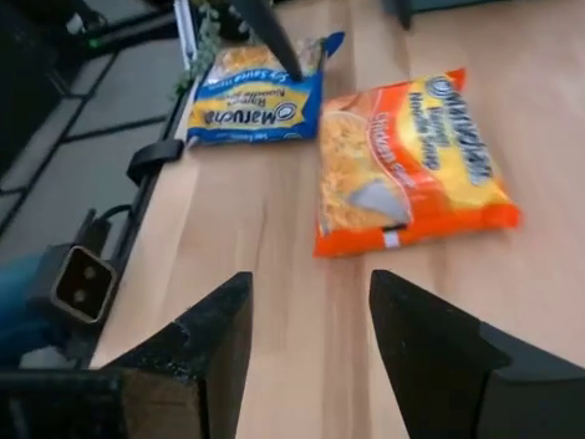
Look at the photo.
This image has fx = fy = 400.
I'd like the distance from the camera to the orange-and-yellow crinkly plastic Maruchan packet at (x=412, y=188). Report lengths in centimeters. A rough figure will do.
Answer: 23
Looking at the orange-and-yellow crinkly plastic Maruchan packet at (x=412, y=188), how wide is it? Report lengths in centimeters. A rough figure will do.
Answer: 10
